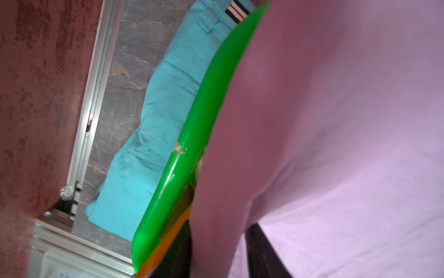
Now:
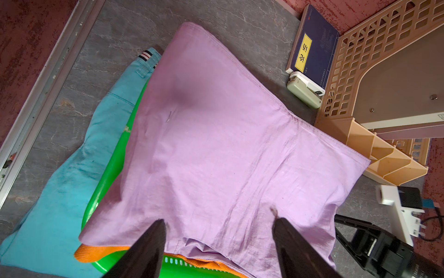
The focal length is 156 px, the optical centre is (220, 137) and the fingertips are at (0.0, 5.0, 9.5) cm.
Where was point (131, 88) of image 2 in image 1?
[191, 52]
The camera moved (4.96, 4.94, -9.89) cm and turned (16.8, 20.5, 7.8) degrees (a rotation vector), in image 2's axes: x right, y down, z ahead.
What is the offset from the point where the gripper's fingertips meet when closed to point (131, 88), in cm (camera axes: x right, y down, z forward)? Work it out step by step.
In image 1: (191, 52)
Lens distortion: small
Corrected for the turn = (191, 52) rotated by (-16.8, -20.5, -7.8) degrees = (124, 105)
Disparity in y = 105 − 88 = 17 px
Pixels from centre = 105 − 137 = -32 px
Depth = (focal length × move down − pixels from centre × move ahead) / disparity = (156 × 4.94 − (-32) × (-9.89)) / 17 = (770.64 − 316.48) / 17 = 454.16 / 17 = 26.7 cm
Right of the camera ≈ -15.2 cm
Down from the camera ≈ -8.0 cm
Offset = (right, down, depth) − fingertips = (-15.2, -8.0, 26.7) − (0.0, 5.0, 9.5) = (-15.2, -13.0, 17.2) cm
Would the fingertips close on that exact spot? no
